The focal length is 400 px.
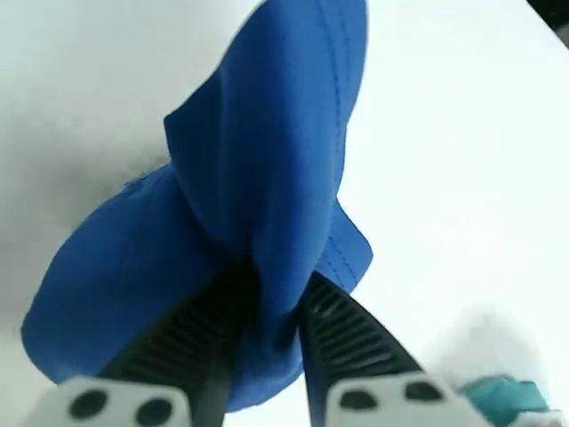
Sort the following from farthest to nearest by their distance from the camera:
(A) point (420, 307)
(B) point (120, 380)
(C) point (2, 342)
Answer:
(A) point (420, 307), (C) point (2, 342), (B) point (120, 380)

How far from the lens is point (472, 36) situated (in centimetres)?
30.7

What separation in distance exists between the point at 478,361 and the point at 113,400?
11.55 inches

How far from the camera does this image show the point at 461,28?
1.002 ft

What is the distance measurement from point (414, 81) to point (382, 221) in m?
0.107

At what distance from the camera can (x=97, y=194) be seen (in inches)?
9.89

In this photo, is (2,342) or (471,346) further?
(471,346)

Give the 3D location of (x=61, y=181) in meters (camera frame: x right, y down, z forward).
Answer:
(-0.143, -0.020, 0.248)

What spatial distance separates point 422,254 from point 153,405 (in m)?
0.250

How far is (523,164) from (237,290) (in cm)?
28.2

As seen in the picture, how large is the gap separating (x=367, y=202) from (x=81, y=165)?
0.622 feet

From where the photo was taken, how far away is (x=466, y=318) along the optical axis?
0.298 metres

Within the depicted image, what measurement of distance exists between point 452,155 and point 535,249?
99 millimetres

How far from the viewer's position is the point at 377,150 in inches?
11.38

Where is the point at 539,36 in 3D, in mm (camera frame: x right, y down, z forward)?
(195, -140, 318)

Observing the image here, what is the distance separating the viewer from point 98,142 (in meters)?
0.253

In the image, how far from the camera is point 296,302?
0.113 metres

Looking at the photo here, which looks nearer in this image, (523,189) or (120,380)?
(120,380)

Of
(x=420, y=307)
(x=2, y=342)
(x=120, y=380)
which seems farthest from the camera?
(x=420, y=307)

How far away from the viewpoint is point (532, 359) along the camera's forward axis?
1.011ft

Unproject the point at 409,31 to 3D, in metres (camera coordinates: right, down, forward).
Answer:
(0.086, -0.134, 0.297)

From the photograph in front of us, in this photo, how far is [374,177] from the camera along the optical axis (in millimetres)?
288

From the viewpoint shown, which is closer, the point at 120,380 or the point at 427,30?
the point at 120,380
